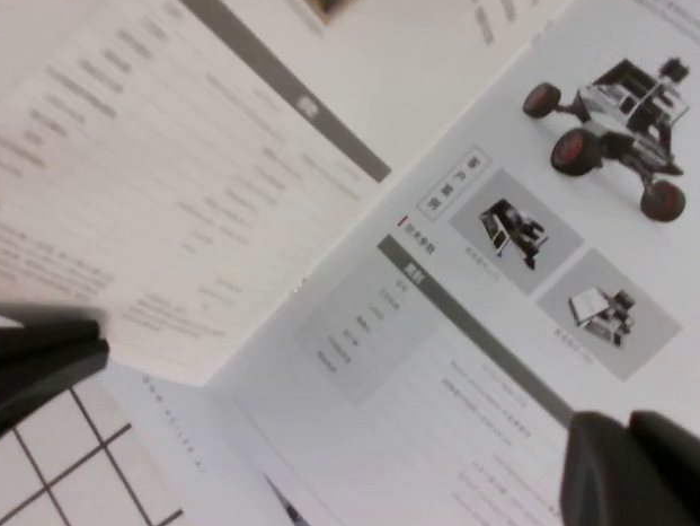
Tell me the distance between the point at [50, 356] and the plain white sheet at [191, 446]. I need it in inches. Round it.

Approximately 5 in

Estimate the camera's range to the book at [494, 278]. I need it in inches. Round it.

Approximately 11 in

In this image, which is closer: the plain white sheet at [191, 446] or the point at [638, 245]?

The point at [638, 245]

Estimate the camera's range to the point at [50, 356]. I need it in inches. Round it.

Approximately 9 in

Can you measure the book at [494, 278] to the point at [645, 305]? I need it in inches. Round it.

Approximately 2 in

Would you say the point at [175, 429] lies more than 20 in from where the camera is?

No

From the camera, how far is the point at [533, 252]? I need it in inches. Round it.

Approximately 11 in

